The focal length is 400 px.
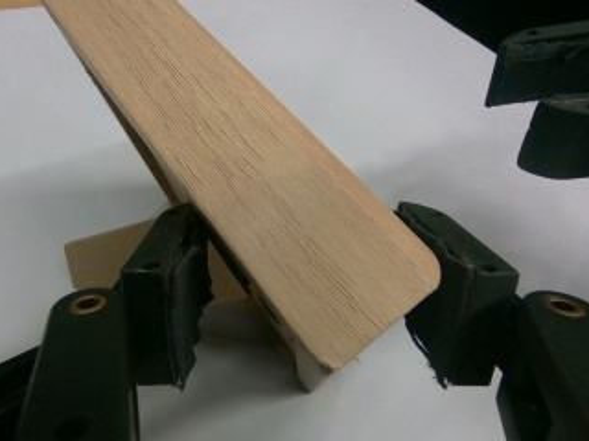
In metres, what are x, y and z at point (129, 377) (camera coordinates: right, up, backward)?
(-0.023, -0.022, -0.053)

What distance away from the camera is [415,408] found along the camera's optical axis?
0.181 metres

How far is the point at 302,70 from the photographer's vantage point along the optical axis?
0.329m

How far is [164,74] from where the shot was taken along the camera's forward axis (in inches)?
3.51

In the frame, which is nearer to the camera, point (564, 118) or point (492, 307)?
point (492, 307)

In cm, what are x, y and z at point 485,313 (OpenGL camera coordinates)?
(3.3, -1.6, -7.3)

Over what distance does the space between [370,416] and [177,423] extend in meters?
0.081

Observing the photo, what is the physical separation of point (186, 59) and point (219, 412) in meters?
0.132

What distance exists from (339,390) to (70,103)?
219 mm

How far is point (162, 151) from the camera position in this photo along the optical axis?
70 mm

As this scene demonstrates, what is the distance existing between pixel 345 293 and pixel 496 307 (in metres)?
0.030

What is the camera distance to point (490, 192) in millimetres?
300

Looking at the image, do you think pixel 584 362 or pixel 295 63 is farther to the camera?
pixel 295 63

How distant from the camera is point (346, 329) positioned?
0.218 feet

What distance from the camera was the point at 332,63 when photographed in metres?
0.351

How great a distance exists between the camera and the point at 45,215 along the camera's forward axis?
0.181 metres

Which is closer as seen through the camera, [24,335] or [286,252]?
[286,252]
